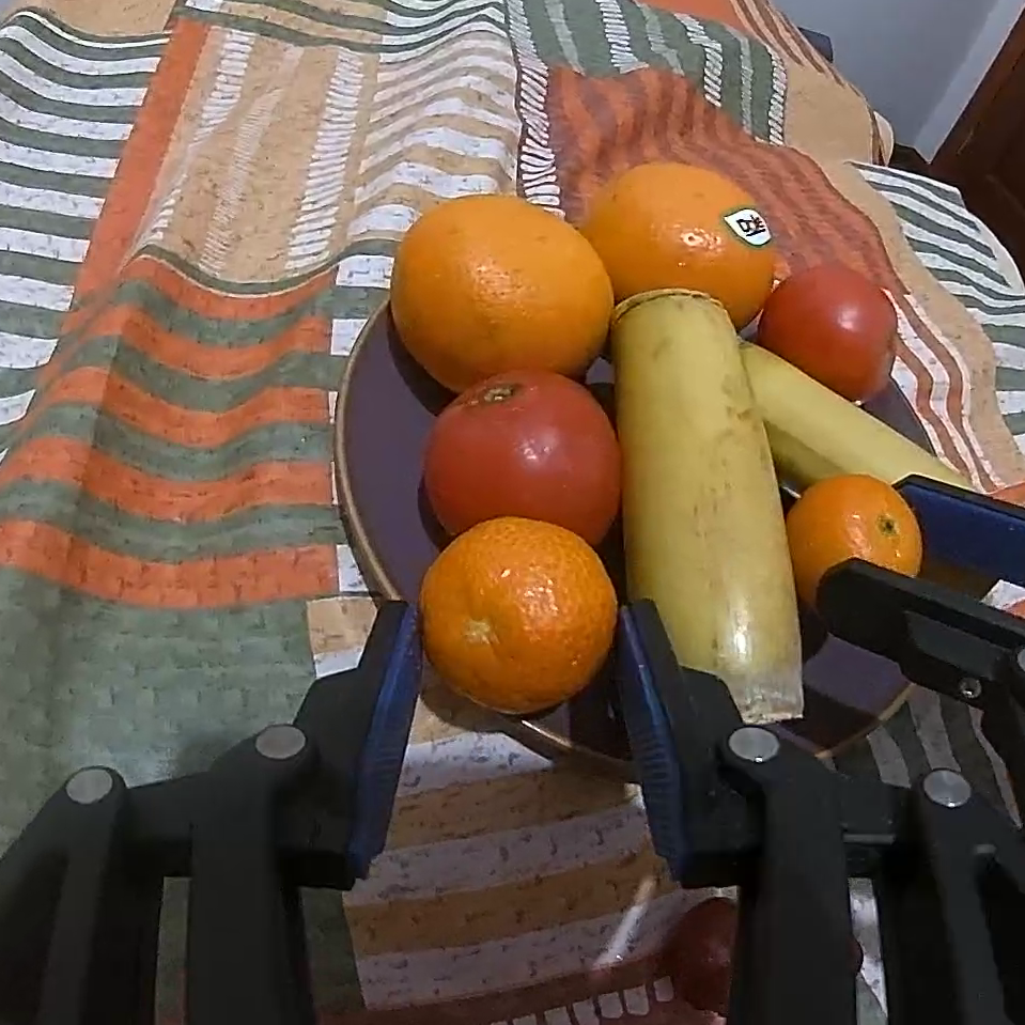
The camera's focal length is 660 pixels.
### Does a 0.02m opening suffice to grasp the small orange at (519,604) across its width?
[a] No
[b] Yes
[a]

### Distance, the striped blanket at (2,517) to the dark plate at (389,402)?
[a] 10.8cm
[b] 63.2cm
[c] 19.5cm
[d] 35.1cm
[a]

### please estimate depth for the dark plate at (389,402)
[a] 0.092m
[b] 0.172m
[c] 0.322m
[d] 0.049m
[b]

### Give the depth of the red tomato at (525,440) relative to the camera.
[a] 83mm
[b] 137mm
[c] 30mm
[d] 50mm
[b]

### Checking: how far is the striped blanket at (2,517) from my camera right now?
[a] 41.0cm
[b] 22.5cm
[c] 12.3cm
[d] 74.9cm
[c]

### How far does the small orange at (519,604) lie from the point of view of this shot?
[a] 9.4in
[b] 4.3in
[b]

